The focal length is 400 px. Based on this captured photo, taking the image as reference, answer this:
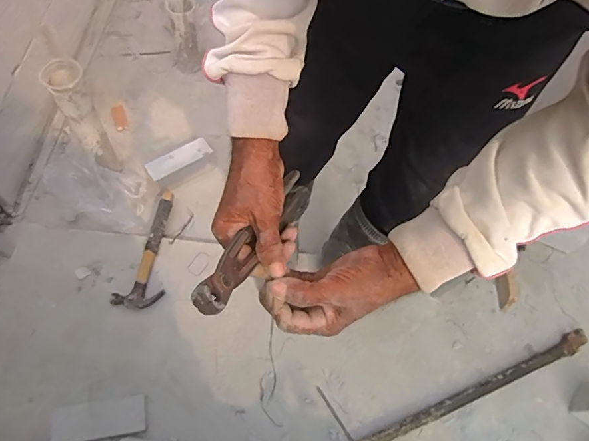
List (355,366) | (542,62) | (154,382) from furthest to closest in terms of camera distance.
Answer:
(355,366) → (154,382) → (542,62)

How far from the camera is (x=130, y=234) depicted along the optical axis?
1082mm

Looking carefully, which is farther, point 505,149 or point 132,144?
point 132,144

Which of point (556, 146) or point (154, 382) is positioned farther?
point (154, 382)

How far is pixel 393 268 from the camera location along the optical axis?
0.39 metres

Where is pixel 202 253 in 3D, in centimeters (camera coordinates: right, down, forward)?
(-25.9, 9.1, 108.9)

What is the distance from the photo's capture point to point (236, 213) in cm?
37.3

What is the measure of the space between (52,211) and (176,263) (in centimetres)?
43.7

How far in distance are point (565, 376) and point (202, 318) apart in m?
0.92

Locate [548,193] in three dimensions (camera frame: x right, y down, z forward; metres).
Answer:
(0.204, -0.021, 0.352)

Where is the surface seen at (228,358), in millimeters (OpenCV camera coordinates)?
(-167, 345, 984)

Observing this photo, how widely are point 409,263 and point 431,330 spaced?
2.574ft

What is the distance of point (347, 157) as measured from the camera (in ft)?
4.44

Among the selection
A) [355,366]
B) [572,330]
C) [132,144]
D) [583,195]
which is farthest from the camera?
[132,144]

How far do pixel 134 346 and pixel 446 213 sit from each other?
81.1 centimetres

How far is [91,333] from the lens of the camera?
95.8 centimetres

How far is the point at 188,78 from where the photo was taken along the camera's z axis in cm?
143.3

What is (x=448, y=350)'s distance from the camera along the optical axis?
3.493 feet

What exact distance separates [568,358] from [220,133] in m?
1.18

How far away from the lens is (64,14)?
4.201ft

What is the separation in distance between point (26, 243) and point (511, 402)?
1324 millimetres

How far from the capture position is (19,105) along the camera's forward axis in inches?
41.81
